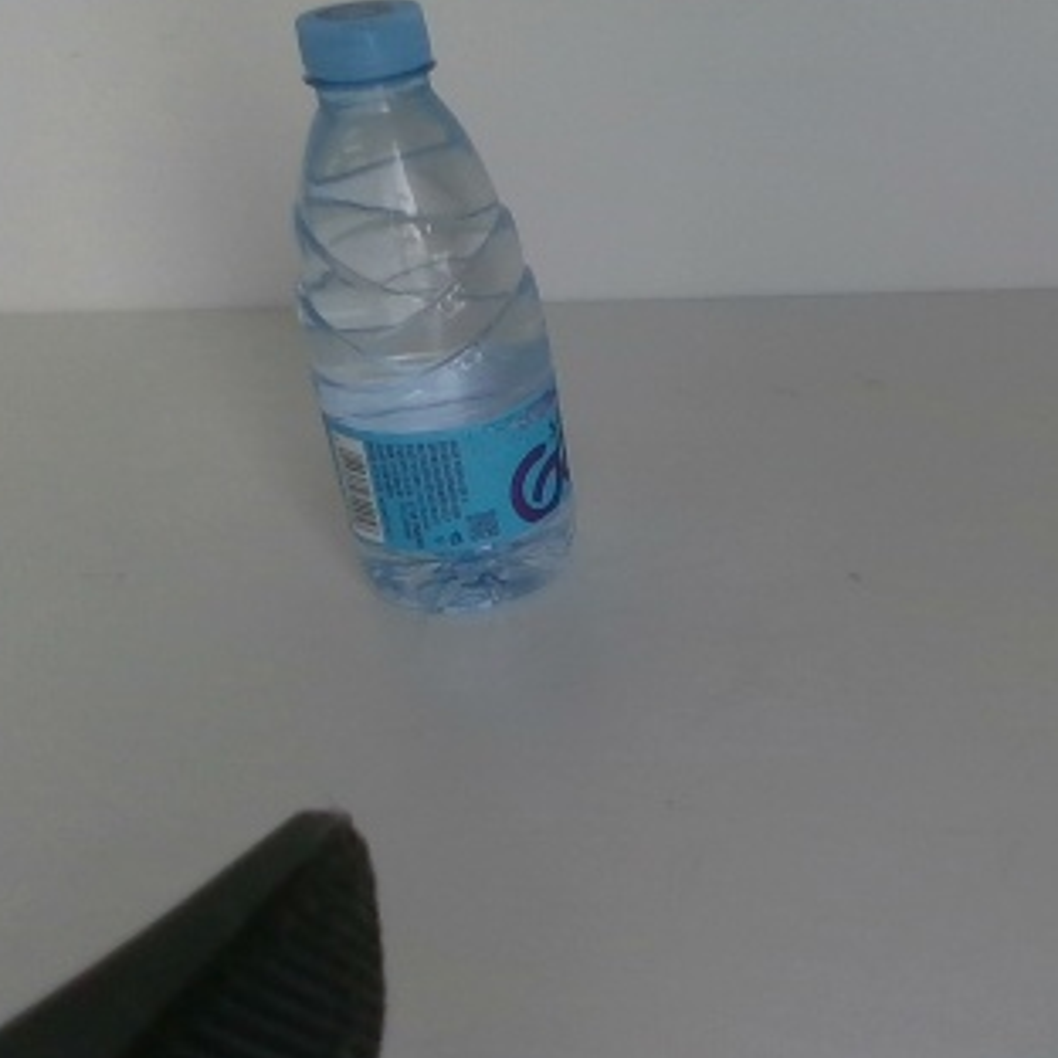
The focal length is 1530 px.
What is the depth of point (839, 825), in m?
0.354
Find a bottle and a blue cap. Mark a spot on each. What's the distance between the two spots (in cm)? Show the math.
Bottle: pixel (418, 313), depth ≈ 38.5 cm
Blue cap: pixel (361, 42), depth ≈ 36.4 cm
Difference in the image plane ≈ 6.2 cm
Depth difference = 38.5 − 36.4 = 2.1 cm
Distance = √(difference in the image plane² + depth difference²) = √(6.2² + 2.1²) = 6.5 cm
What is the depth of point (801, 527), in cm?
47.9
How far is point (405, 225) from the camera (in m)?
0.379
